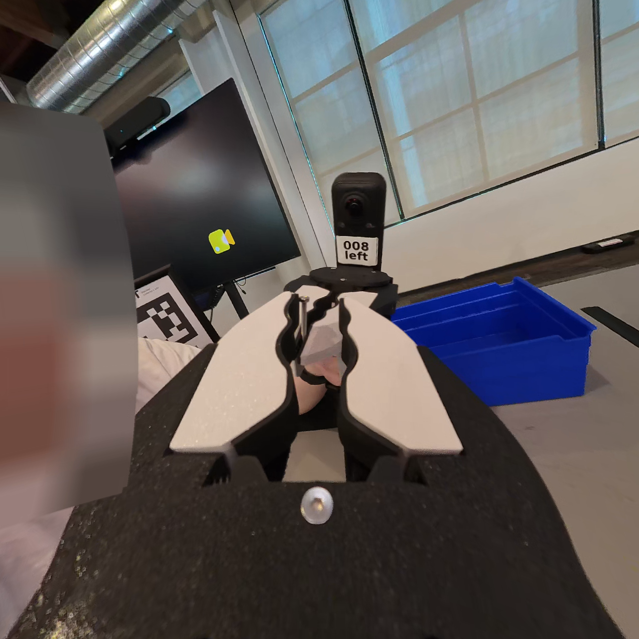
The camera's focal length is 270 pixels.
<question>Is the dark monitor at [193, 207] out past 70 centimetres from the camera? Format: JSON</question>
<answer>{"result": true}</answer>
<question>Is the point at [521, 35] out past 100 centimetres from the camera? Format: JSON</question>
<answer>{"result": true}</answer>
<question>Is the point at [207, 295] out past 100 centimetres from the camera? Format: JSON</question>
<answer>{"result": true}</answer>
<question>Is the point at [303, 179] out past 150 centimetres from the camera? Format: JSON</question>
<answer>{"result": true}</answer>
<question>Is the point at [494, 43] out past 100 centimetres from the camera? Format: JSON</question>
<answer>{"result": true}</answer>
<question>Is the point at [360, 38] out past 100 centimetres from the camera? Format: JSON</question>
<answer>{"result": true}</answer>
